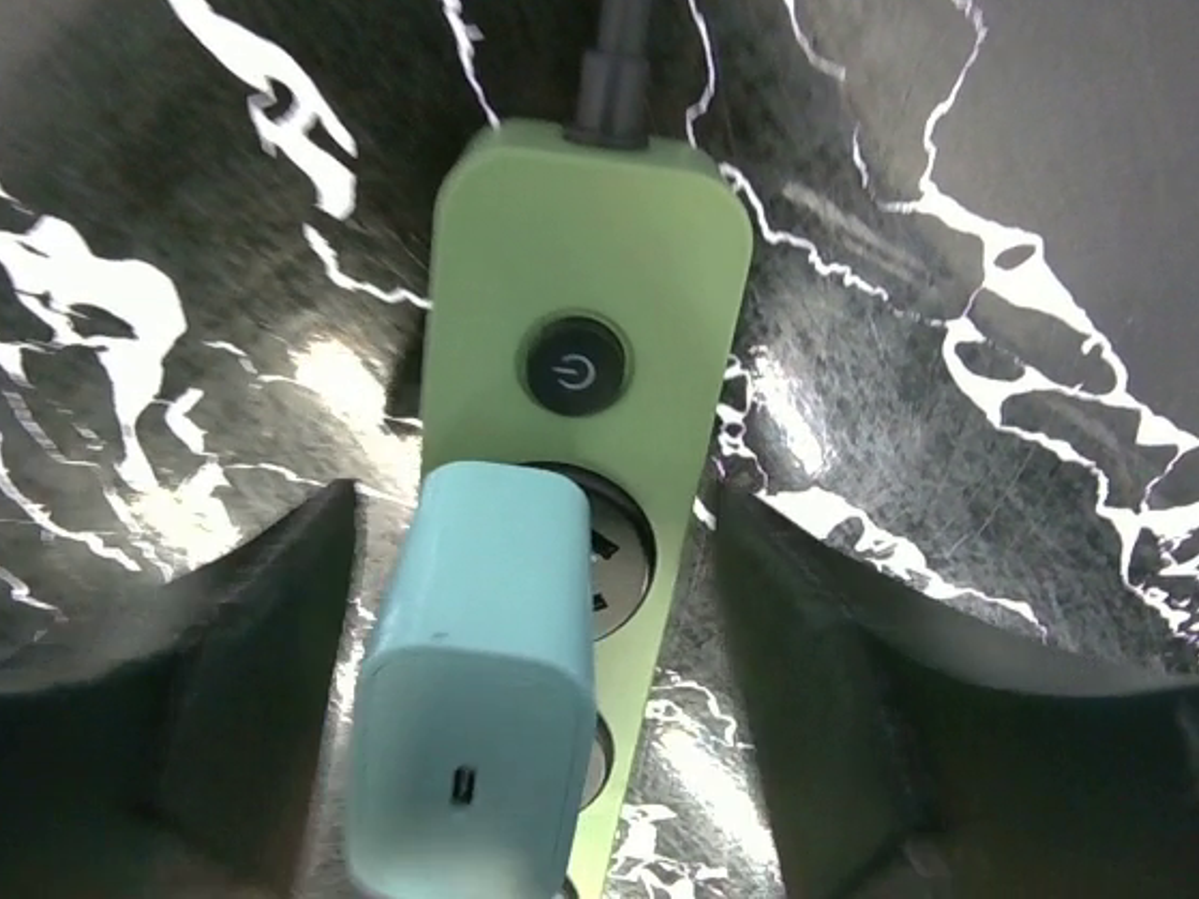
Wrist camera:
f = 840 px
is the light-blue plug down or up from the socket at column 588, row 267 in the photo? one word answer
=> down
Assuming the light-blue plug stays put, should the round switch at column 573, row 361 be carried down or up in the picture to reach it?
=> down
